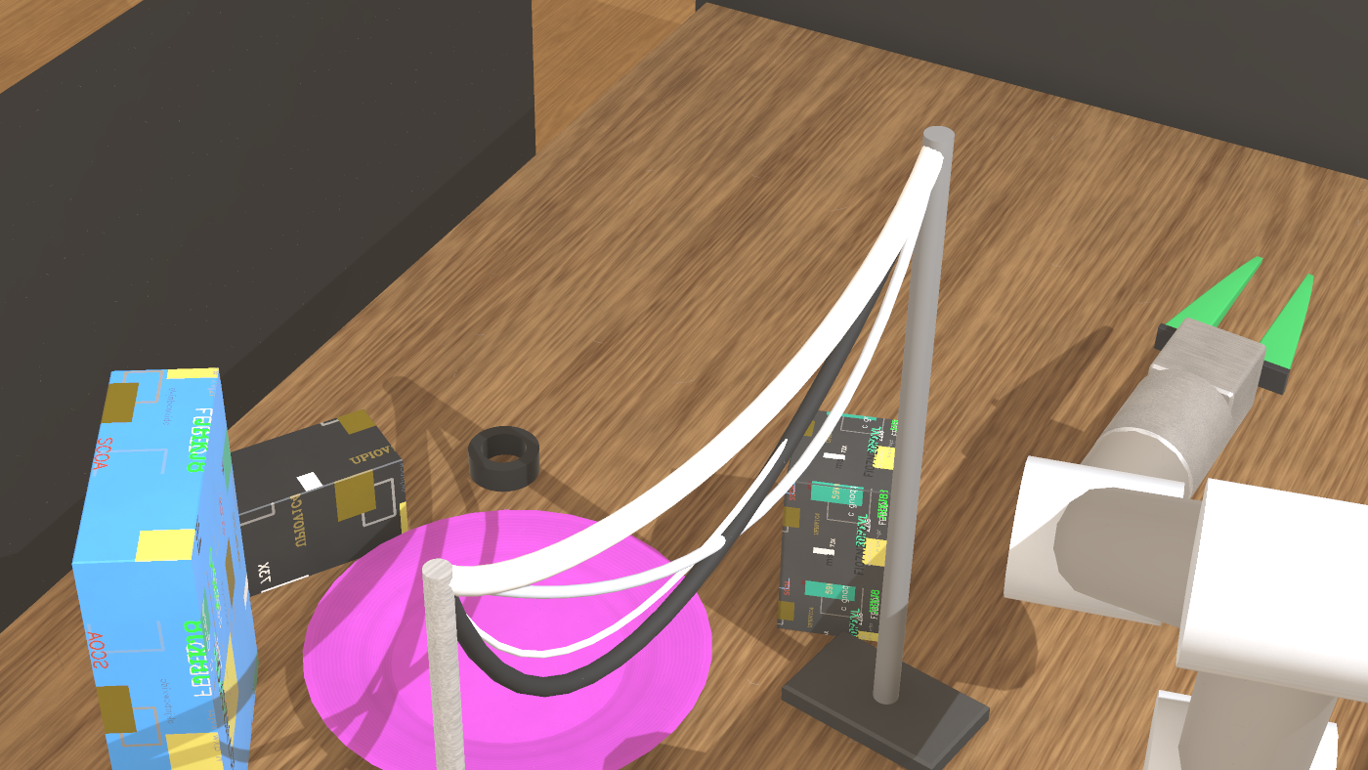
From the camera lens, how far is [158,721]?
4.201ft

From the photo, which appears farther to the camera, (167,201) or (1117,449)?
(167,201)

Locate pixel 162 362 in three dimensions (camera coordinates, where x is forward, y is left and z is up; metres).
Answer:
(1.941, 0.436, 0.019)

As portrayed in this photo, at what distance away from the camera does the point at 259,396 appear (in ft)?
6.866

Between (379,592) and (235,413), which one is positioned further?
(235,413)

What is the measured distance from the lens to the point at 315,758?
1.422m

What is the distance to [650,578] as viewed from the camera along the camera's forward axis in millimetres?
1130

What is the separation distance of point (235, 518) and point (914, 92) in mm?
892

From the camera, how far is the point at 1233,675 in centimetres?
101.6

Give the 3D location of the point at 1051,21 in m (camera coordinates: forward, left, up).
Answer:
(2.028, -0.322, 0.318)

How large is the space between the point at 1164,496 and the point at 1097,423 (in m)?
0.476

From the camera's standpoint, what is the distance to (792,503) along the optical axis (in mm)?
1452

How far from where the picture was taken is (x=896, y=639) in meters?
1.411

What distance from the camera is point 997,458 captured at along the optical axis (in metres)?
1.662

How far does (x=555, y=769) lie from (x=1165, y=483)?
401 millimetres

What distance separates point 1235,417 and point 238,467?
2.120 ft

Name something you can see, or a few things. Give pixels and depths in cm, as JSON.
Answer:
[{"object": "plate", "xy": [501, 725], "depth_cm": 144.1}]

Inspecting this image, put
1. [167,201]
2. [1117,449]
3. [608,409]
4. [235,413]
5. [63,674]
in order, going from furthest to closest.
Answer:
[235,413]
[167,201]
[608,409]
[63,674]
[1117,449]
